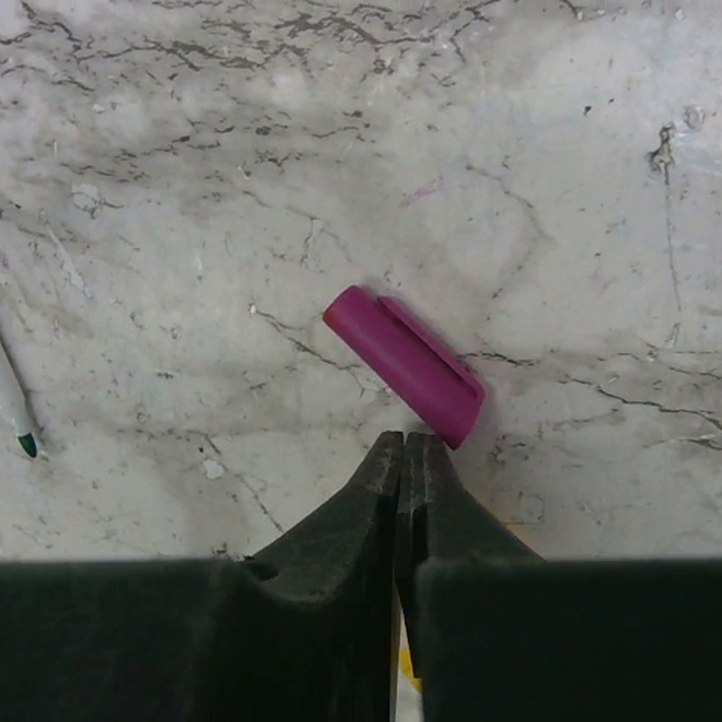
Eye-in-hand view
- the magenta cap est. width: 15 mm
- the magenta cap length: 41 mm
